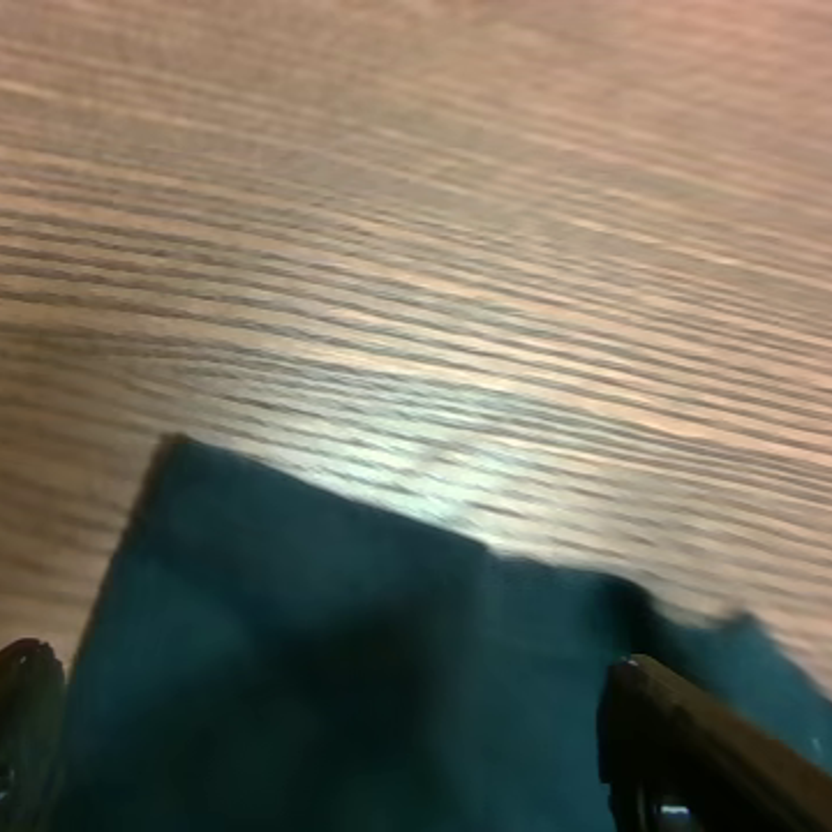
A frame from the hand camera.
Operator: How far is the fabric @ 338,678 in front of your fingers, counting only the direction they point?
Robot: roughly 37 mm
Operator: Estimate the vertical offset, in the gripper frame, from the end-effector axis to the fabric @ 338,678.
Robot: 36 mm down
